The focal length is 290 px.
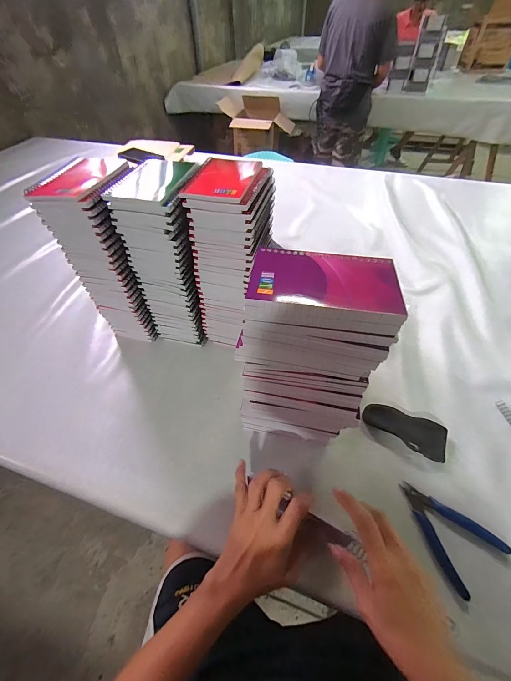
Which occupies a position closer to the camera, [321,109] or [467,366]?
[467,366]

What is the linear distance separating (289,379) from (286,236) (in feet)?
1.938

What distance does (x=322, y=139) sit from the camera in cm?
189.0

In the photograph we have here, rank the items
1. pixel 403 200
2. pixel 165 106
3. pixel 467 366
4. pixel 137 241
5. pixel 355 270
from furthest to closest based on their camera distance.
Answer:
pixel 165 106 → pixel 403 200 → pixel 467 366 → pixel 137 241 → pixel 355 270

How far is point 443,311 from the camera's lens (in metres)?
0.590

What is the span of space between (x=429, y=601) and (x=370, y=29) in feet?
7.054

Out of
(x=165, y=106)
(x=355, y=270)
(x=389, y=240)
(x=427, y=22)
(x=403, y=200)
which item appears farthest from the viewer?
(x=165, y=106)

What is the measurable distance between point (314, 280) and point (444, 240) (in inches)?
27.78

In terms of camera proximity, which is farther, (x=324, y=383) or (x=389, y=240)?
(x=389, y=240)

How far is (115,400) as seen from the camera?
0.490 m

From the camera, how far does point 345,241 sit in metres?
0.823

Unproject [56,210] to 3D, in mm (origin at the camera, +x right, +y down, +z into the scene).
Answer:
(-267, -174, 395)

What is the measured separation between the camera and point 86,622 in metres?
0.862

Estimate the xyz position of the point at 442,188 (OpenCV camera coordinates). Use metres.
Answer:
(0.613, -0.497, 0.964)

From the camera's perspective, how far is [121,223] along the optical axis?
40.1 cm

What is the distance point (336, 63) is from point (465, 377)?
1.932 metres

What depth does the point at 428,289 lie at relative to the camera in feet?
2.138

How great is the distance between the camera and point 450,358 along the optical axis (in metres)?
0.522

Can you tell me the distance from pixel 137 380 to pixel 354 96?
1.992m

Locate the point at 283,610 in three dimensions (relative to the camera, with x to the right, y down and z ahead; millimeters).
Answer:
(45, 430, 469)

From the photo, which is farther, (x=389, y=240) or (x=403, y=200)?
(x=403, y=200)

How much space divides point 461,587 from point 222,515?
0.911 ft

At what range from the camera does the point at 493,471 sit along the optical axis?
405mm
